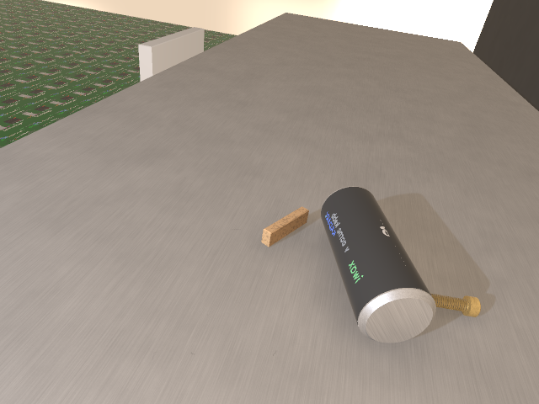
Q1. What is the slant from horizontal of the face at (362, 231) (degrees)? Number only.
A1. 27

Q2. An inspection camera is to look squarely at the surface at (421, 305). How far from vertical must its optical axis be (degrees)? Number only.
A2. 89

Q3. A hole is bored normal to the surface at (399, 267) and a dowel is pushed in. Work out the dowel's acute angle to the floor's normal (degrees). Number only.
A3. 3

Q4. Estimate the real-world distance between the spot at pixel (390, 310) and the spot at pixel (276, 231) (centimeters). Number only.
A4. 13

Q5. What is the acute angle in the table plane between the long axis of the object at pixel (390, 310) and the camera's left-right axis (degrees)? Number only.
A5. 85

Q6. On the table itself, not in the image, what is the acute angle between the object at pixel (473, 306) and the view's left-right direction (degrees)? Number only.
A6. 6

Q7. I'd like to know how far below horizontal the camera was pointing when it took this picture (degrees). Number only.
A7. 33

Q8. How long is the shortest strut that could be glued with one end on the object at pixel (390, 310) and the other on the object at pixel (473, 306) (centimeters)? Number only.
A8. 2

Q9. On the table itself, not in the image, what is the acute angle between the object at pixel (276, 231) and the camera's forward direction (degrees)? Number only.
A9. 36

